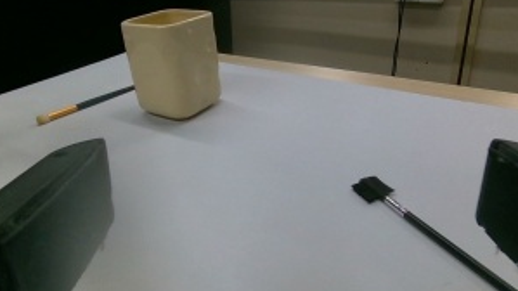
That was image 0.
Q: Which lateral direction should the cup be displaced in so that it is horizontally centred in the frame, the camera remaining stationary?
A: right
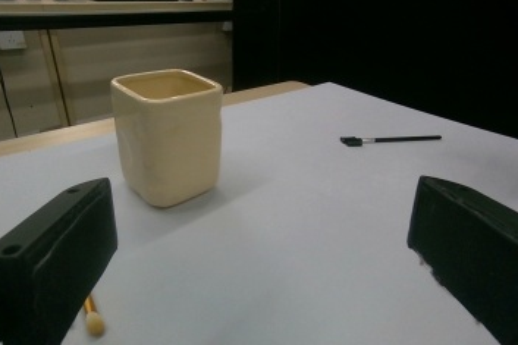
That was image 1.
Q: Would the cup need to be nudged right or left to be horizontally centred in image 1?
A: right
